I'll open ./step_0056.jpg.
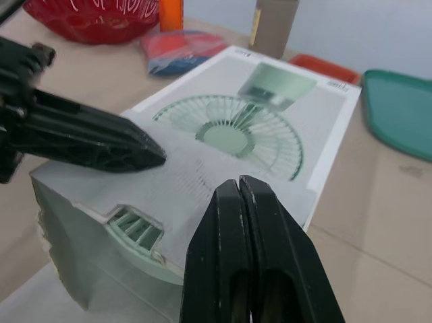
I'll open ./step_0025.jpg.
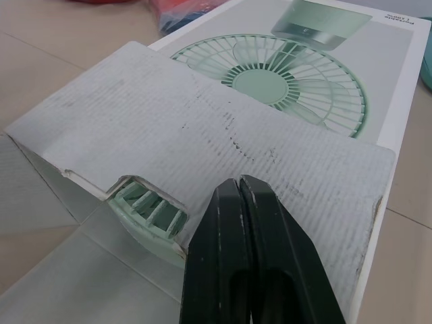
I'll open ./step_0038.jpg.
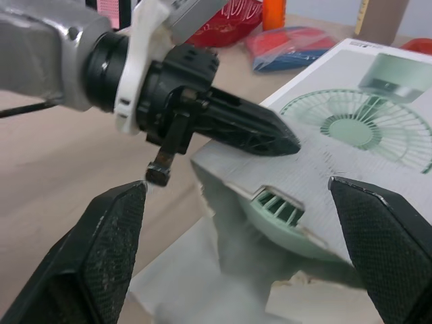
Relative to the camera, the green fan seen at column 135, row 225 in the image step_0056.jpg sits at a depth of five inches.
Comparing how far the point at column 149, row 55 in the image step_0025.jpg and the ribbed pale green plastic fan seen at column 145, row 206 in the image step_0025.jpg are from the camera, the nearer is the ribbed pale green plastic fan seen at column 145, row 206 in the image step_0025.jpg.
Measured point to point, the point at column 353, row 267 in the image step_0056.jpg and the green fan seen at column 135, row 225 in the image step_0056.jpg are seven inches apart.
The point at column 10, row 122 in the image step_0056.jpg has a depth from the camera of five inches.
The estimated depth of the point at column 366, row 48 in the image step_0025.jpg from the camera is seven inches.
